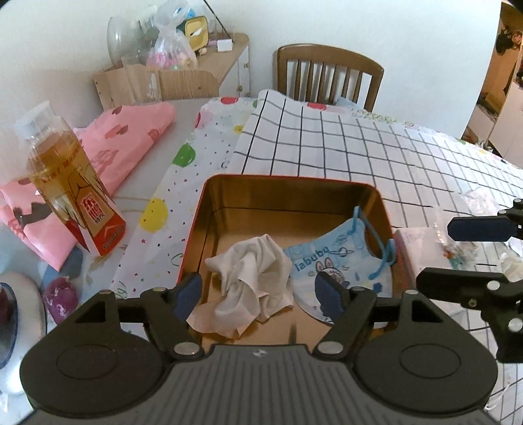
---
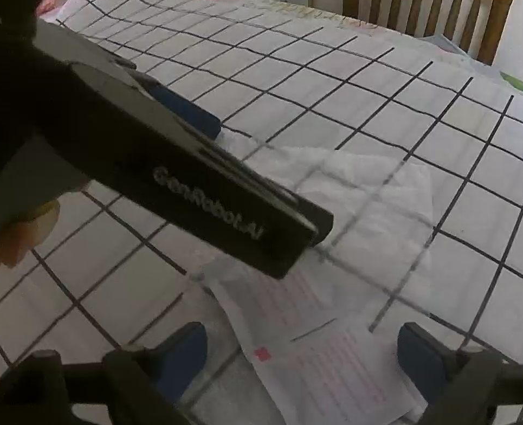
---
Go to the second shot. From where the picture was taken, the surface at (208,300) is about 17.6 cm away.
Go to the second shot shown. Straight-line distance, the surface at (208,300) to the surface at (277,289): 3.1 cm.
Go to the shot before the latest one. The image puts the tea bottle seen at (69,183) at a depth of 17.8 cm.
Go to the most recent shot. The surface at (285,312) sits 16.5 cm from the camera.
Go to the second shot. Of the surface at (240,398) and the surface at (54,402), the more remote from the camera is the surface at (240,398).
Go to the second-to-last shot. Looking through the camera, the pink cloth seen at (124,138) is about 37.8 cm away.
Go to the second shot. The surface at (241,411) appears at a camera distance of 14.1 cm.
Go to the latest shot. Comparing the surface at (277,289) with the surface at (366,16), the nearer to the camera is the surface at (277,289).
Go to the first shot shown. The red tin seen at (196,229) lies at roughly 21.2 cm from the camera.
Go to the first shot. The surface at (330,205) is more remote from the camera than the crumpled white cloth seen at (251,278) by 7.9 cm.
